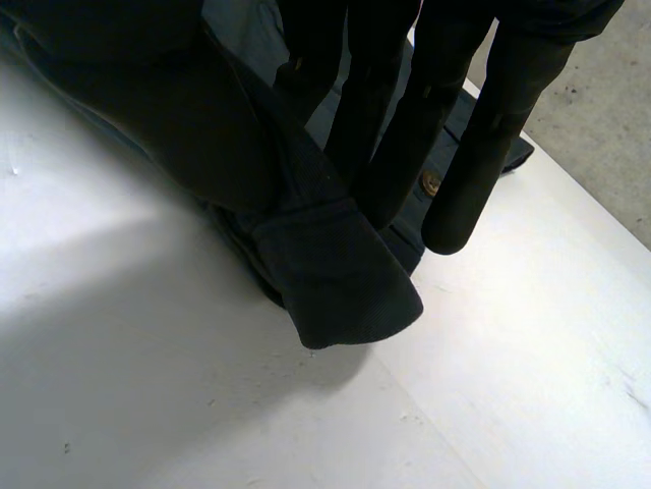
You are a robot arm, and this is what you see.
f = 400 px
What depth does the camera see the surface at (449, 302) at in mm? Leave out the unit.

212

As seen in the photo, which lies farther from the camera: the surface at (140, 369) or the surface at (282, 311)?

surface at (282, 311)

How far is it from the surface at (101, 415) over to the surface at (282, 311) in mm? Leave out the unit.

68

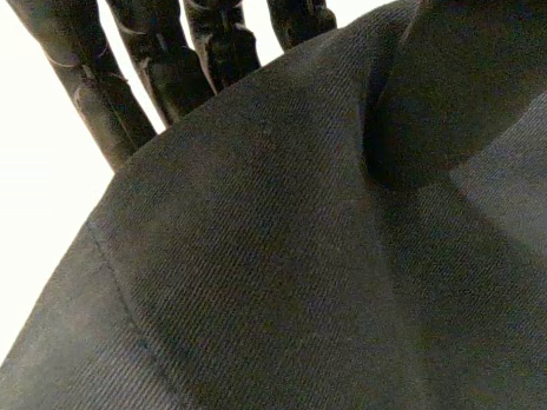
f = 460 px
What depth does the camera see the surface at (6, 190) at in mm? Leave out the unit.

609

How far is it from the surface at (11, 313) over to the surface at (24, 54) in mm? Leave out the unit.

346

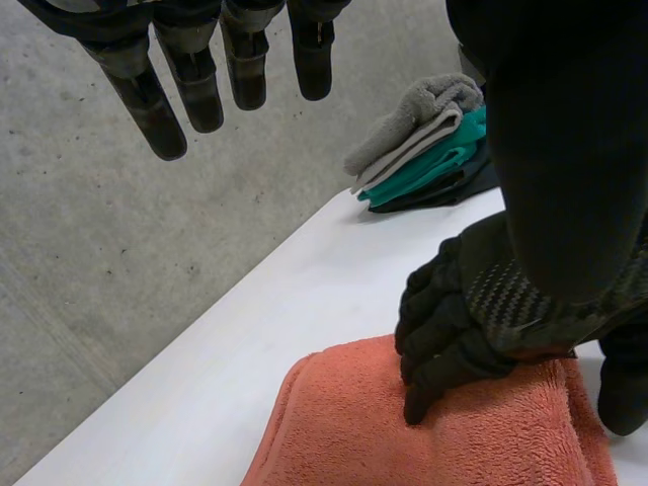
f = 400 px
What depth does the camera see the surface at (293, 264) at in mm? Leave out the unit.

703

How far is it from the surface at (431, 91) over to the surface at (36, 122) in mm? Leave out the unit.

557

